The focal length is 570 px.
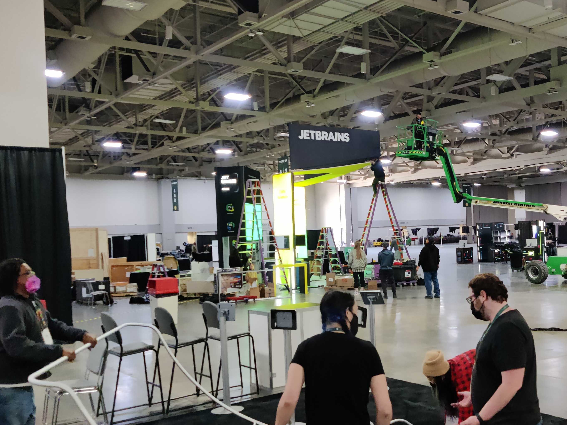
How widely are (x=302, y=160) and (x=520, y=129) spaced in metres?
16.4

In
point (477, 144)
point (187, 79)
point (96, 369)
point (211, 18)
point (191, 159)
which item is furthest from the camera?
point (191, 159)

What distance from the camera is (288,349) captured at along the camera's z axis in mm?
5640

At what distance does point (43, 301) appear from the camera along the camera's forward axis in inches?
175

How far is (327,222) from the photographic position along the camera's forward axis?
2835 centimetres

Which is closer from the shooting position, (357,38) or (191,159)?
(357,38)

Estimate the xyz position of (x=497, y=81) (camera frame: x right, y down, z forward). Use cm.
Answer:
(523, -318, 1396)

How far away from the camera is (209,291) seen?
15624 mm

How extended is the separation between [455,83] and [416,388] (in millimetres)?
11176

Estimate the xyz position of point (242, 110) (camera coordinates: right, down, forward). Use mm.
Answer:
(-1060, -2648, 15160)

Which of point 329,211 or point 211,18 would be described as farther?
point 329,211

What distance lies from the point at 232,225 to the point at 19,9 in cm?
1022

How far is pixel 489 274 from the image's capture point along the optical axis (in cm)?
272

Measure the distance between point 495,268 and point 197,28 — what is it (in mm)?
15663

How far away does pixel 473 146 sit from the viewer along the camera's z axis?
2148cm

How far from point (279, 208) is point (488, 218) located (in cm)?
2641

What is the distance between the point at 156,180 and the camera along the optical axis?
96.5 feet

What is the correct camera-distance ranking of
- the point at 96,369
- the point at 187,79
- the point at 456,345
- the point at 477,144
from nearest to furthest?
the point at 96,369 < the point at 456,345 < the point at 187,79 < the point at 477,144

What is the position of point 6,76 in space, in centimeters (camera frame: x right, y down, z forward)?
(-249, -122, 541)

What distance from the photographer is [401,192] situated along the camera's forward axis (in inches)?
1442

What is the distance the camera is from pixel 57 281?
547 centimetres

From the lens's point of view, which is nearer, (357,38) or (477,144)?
(357,38)

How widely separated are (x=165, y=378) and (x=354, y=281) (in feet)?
32.0
